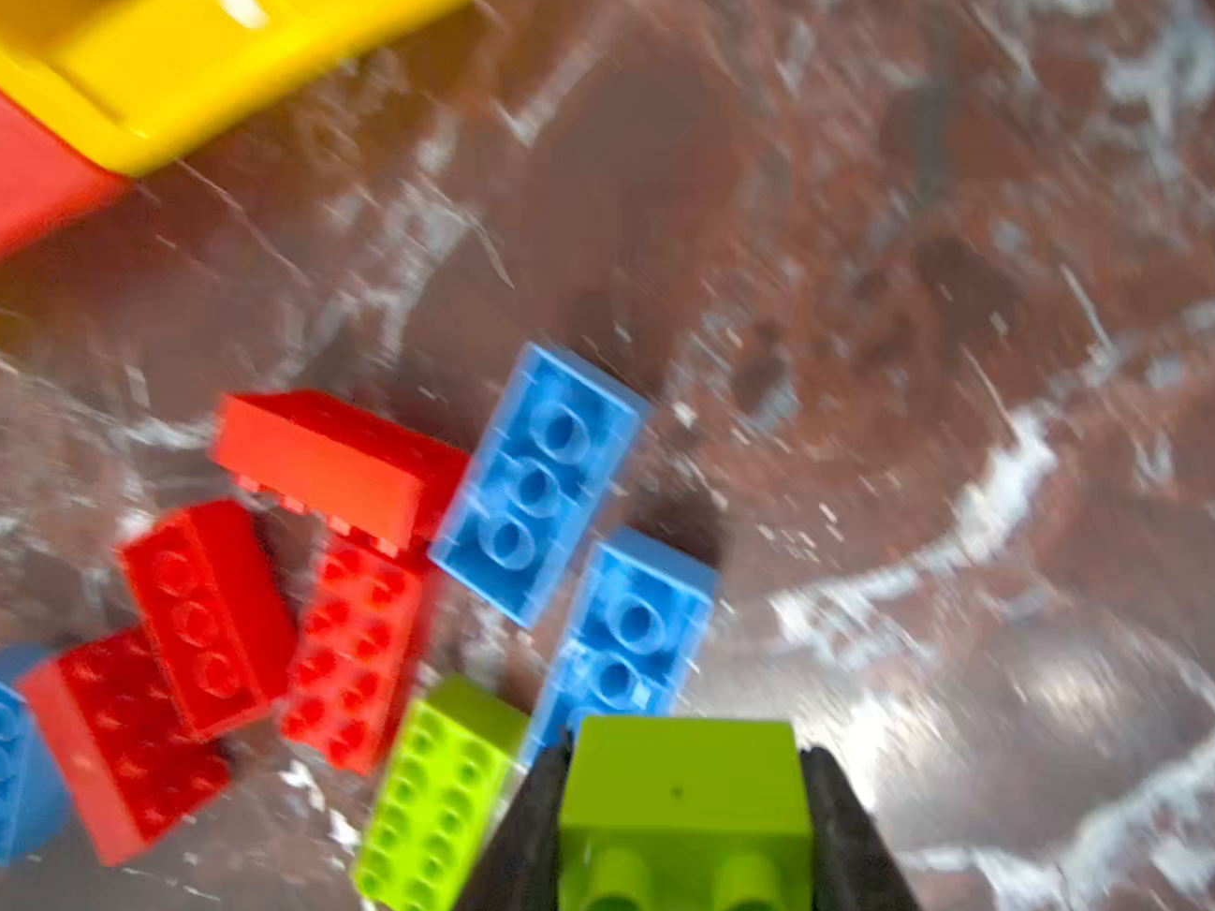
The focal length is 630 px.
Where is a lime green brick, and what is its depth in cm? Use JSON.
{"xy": [683, 801], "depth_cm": 7.7}
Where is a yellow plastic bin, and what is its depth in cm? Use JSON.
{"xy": [147, 65], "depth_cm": 16.2}
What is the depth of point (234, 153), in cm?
20.7
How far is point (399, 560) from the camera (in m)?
0.186
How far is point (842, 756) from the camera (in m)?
0.178
